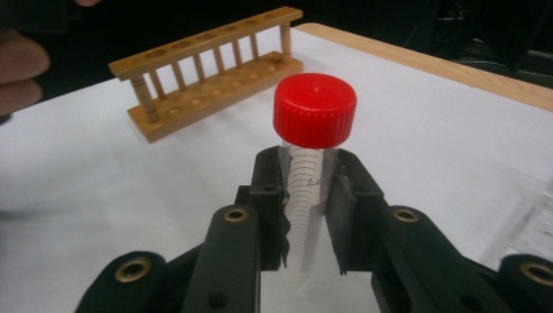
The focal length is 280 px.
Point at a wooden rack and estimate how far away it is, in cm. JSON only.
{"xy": [166, 114], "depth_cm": 33.9}
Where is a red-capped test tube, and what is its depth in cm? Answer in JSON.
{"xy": [316, 99], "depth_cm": 5.8}
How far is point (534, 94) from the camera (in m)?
0.364
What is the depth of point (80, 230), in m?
0.241
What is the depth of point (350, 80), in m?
0.392
